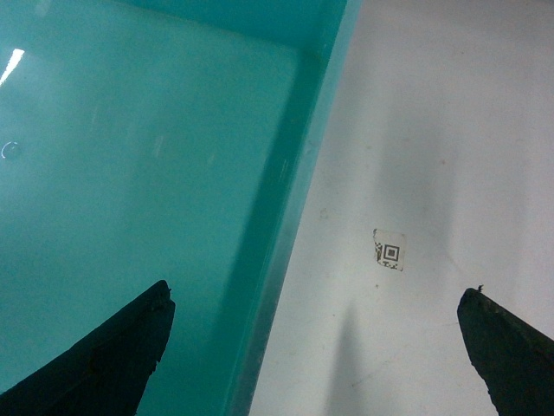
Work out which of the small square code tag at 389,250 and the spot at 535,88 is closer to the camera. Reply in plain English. That's the small square code tag at 389,250.
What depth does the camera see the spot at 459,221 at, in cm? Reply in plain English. 18.7 cm.
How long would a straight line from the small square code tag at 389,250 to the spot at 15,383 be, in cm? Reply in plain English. They're about 18.9 cm apart.
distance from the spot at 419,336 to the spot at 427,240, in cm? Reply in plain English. 4.9 cm
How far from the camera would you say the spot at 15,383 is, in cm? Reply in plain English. I'd say 16.0 cm.
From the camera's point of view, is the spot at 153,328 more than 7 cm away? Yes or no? yes
